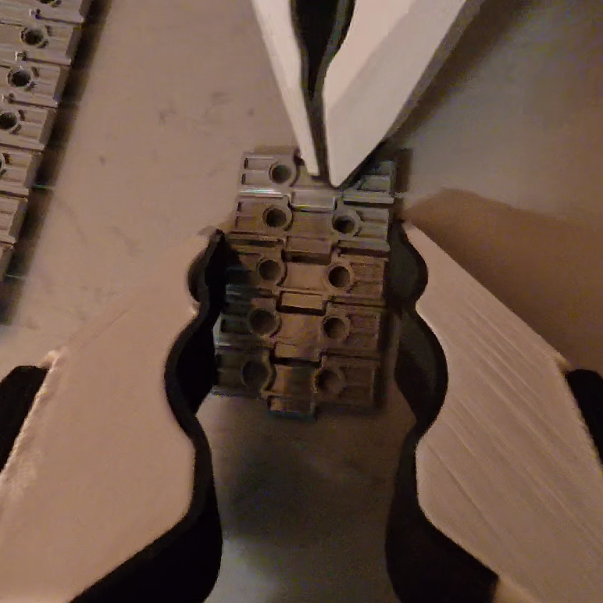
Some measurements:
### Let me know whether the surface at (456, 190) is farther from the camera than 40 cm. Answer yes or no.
no

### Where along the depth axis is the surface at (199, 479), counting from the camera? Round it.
The camera is 8 cm from the surface at (199, 479).

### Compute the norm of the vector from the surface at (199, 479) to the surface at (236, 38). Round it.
The distance is about 13 cm.

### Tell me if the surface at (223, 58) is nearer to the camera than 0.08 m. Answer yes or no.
no

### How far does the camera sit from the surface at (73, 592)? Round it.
I'd say 6 cm.

